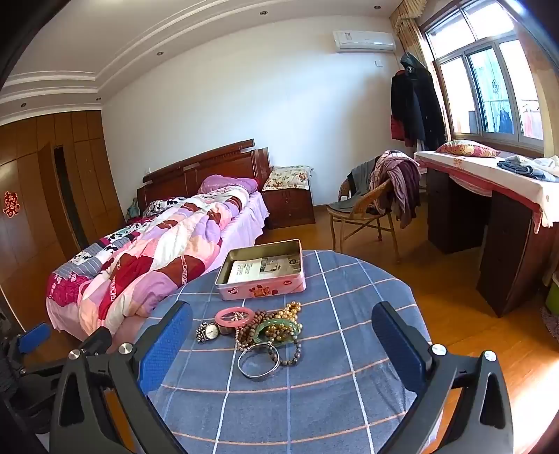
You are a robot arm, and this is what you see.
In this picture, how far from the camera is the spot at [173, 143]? Approximately 249.7 cm.
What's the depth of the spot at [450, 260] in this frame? 123.2 cm.
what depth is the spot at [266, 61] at I'd say 198.8 cm.
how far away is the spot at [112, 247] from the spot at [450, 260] Approximately 245.4 cm.
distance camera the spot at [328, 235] I'd estimate 205.4 cm.
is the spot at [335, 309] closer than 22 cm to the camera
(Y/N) N
